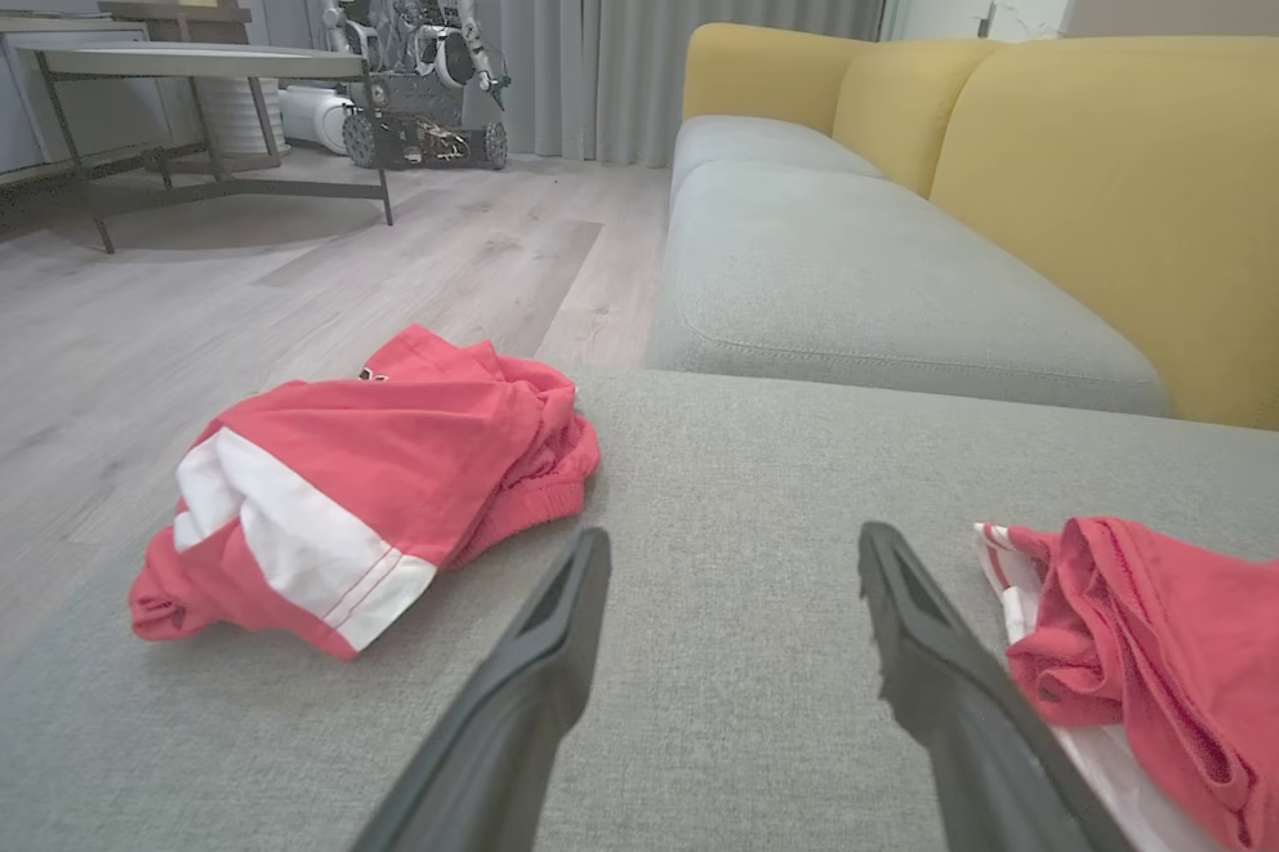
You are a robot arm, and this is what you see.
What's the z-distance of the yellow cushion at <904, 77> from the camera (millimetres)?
1739 mm

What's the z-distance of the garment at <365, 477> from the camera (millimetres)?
227 mm

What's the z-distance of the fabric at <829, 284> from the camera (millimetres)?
698 mm

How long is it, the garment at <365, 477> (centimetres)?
20.2 cm

